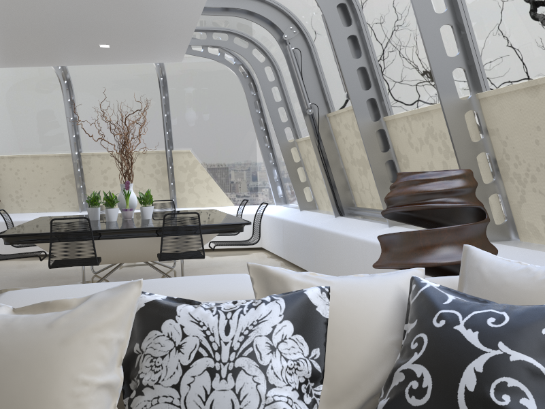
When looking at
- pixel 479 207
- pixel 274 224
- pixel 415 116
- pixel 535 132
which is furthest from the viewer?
pixel 274 224

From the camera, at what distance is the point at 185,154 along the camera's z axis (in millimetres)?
10243

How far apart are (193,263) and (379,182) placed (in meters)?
4.10

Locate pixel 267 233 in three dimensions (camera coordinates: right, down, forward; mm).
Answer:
(-74, 461, 9551)

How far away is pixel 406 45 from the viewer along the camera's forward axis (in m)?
4.78

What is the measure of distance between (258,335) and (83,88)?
9.23m

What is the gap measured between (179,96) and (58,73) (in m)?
1.90

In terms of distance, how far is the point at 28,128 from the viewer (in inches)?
402

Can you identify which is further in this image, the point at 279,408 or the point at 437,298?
the point at 437,298

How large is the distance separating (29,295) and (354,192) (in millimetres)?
5177

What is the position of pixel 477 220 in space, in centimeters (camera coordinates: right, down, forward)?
(115, 9, 334)

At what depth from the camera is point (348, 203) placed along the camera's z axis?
7007 millimetres

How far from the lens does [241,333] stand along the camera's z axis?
1537 mm

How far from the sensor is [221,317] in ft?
5.19

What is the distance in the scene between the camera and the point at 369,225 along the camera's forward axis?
5970mm

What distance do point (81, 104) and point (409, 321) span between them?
9312 millimetres

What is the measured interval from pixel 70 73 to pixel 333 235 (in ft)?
18.8

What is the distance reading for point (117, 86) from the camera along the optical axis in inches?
391

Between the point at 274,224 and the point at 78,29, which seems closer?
the point at 78,29

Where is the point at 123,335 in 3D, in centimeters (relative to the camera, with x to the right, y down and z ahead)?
(-38, 33, 155)

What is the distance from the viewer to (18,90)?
32.8ft

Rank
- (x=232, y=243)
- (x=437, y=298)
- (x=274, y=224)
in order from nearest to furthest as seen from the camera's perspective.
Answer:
(x=437, y=298) < (x=232, y=243) < (x=274, y=224)

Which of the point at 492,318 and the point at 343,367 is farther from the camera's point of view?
the point at 343,367
